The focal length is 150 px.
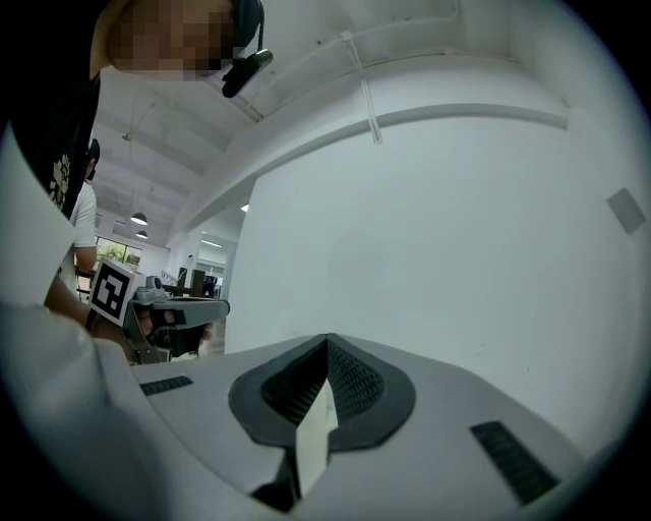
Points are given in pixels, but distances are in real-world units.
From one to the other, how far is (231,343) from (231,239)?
162.68 inches

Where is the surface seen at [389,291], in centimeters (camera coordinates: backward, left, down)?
(-48.7, -20.5, 10.8)

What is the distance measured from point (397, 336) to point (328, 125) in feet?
3.839

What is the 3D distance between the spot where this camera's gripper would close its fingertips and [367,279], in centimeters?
45.2

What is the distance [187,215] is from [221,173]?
1796 millimetres

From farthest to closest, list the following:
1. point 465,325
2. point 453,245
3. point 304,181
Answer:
point 304,181, point 453,245, point 465,325

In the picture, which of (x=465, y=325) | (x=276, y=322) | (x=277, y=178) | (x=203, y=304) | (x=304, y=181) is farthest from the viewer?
(x=277, y=178)

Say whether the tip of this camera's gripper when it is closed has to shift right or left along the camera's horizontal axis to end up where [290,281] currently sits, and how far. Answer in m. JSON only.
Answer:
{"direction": "left", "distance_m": 0.171}

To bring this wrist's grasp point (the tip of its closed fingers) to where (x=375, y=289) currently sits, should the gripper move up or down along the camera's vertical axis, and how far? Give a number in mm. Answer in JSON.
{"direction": "down", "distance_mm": 51}

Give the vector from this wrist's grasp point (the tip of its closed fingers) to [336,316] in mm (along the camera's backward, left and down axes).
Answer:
(-451, -39, 165)

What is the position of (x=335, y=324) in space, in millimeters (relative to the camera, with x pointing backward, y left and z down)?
(-553, -28, 245)

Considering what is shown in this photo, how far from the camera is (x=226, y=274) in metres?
4.256

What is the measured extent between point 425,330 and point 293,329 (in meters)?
0.522

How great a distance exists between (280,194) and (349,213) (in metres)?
0.538

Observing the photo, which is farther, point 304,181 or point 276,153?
point 276,153

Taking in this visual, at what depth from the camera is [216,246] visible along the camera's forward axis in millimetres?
4366

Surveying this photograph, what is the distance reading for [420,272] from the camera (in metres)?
0.449

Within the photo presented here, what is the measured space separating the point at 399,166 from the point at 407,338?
66.5cm

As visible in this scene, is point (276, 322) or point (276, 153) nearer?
point (276, 322)

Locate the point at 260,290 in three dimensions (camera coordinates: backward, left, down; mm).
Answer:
(-808, 373, 174)

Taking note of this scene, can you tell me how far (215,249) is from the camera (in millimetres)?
4395

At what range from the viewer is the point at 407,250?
0.486 metres

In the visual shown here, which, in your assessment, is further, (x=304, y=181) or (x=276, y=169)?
(x=276, y=169)

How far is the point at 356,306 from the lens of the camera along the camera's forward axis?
1.736 ft

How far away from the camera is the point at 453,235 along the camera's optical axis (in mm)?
416

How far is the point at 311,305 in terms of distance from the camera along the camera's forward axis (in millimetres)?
623

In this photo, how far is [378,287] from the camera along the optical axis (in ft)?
1.662
